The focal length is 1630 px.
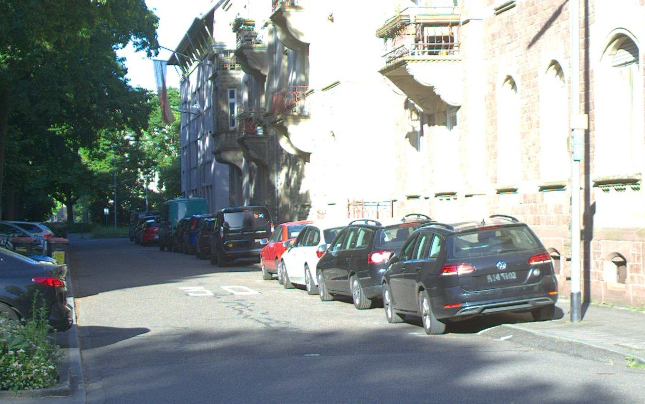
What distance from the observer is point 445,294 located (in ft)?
69.9

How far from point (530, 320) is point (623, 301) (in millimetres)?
2950

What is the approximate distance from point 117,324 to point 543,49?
9321 mm

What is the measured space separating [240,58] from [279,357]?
57832 mm

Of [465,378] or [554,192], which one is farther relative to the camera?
[554,192]

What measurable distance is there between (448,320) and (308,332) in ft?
6.26

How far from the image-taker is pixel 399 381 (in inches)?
584

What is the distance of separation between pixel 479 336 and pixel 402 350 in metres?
2.29

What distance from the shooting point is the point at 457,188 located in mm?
34602

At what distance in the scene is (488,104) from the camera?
32218 mm

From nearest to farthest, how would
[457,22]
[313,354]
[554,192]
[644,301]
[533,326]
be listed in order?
[313,354]
[533,326]
[644,301]
[554,192]
[457,22]

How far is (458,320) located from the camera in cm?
2131

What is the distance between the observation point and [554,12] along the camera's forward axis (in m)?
28.4

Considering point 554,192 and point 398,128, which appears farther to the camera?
point 398,128

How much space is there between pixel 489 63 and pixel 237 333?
12.0 meters

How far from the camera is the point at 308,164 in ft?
193

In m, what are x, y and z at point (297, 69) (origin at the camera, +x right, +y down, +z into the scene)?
(-0.94, -4.98, 61.88)

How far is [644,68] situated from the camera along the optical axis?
24559 mm

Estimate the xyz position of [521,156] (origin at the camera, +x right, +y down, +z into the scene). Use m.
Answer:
(3.81, -0.86, 31.07)

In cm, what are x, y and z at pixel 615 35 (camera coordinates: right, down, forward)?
(441, -248, 2442)

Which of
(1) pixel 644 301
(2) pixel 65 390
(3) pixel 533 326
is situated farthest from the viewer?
(1) pixel 644 301

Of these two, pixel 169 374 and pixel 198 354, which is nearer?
pixel 169 374

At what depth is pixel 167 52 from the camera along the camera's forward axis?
69.9 metres
